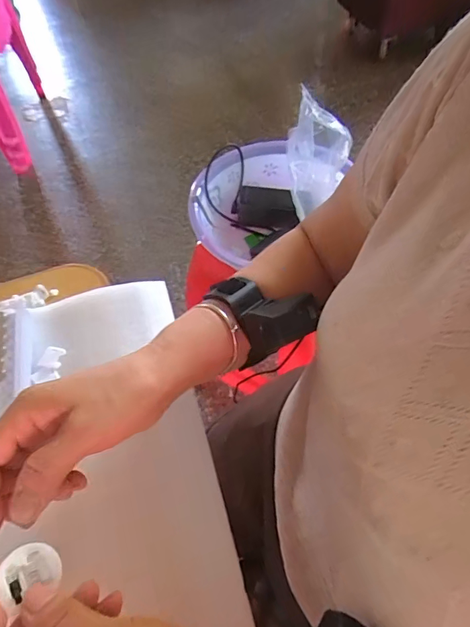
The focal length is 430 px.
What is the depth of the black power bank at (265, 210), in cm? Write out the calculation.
Edges: (231, 211), (298, 218)
Actual span ~ 12.2 cm
Span in the image = sqrt((298 - 231)**2 + (218 - 211)**2) = 67 px
Depth = focal length * actual span / span in the image = 430 * 12.2 / 67 = 78.3 cm
